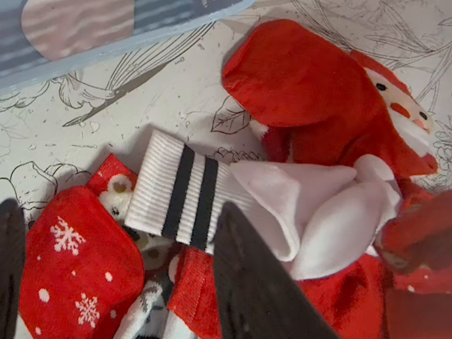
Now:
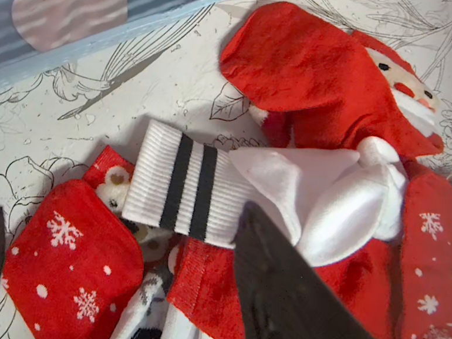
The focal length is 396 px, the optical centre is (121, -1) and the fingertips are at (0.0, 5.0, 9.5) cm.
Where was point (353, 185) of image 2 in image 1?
[349, 200]
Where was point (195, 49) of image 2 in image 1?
[199, 62]
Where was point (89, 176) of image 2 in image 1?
[92, 183]
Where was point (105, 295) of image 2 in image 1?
[106, 302]
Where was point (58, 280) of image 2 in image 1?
[61, 285]
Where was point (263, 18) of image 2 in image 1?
[266, 35]
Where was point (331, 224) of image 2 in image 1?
[327, 237]
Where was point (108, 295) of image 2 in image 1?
[109, 301]
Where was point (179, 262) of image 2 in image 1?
[180, 271]
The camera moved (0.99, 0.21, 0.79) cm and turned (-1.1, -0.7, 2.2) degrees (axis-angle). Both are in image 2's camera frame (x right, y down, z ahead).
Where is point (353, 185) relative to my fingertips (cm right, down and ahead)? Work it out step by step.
Same point in image 1: (349, 200)
Lens distortion: small, but non-square pixels can throw off triangulation
Depth ≈ 22.4 cm
Right of the camera ≈ 13.2 cm
Down from the camera ≈ 9.9 cm
Offset = (right, down, depth) − fingertips = (13.2, 9.9, 22.4) − (0.0, 5.0, 9.5) = (13.2, 4.9, 12.9) cm
Would closing now pinch that exact spot? no
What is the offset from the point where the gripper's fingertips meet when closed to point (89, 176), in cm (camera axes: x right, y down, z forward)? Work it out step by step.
Same point in image 1: (92, 183)
Lens distortion: small
With the camera's turn undone = (92, 183) rotated by (1.1, 0.7, -2.2) degrees = (104, 175)
Shift in x = 104 − 89 = 15 px
Pixels from centre = 104 − 121 = -17 px
Depth = (focal length × move right − pixels from centre × move ahead) / shift = (396 × 0.99 − (-17) × 0.79) / 15 = (392.04 − (-13.43)) / 15 = 405.47 / 15 = 27.0 cm
Right of the camera ≈ -2.2 cm
Down from the camera ≈ 11.3 cm
Offset = (right, down, depth) − fingertips = (-2.2, 11.3, 27.0) − (0.0, 5.0, 9.5) = (-2.2, 6.3, 17.5) cm
Would closing now pinch that exact spot? no
